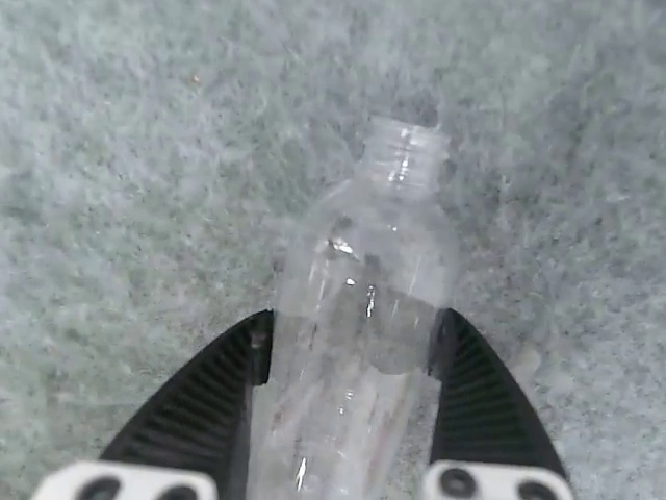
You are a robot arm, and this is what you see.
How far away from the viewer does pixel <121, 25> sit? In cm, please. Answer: 11.5 cm
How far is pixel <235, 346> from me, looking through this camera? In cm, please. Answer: 11.3 cm
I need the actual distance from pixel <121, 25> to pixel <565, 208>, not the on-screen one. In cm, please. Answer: 12.8 cm
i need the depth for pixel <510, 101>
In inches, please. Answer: 4.9 in
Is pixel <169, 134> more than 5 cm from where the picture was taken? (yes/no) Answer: yes
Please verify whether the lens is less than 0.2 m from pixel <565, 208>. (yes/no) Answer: yes
